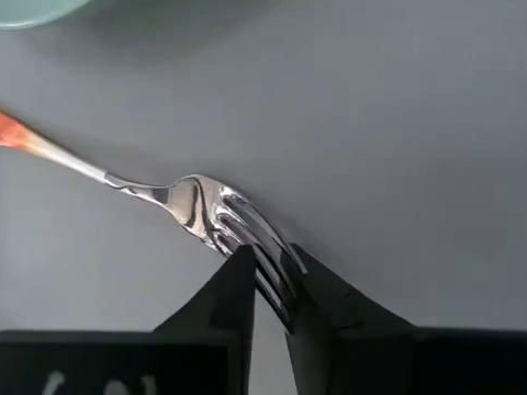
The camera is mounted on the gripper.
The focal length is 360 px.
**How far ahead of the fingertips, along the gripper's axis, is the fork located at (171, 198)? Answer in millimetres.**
22 mm.

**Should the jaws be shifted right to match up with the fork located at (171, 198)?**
No.

